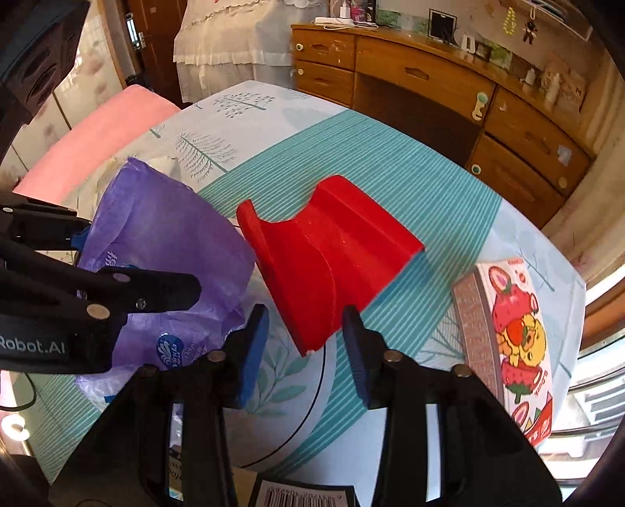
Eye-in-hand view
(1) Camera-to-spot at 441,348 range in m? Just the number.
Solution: 0.133
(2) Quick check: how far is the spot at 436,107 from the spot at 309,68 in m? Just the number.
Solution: 0.587
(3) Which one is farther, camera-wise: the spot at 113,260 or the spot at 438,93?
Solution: spot at 438,93
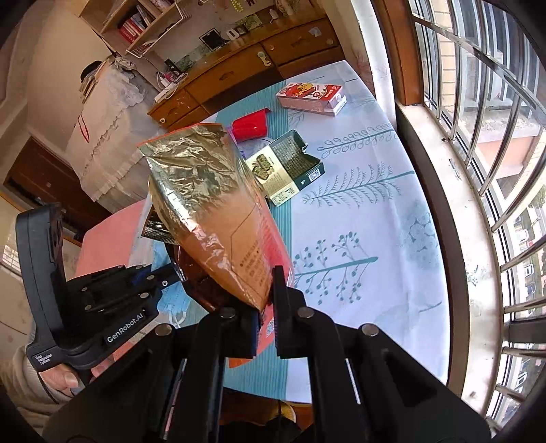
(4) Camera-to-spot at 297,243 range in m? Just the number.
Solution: 0.271
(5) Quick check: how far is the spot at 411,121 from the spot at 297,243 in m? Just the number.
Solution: 0.767
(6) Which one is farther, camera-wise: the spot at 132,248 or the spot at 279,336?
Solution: spot at 132,248
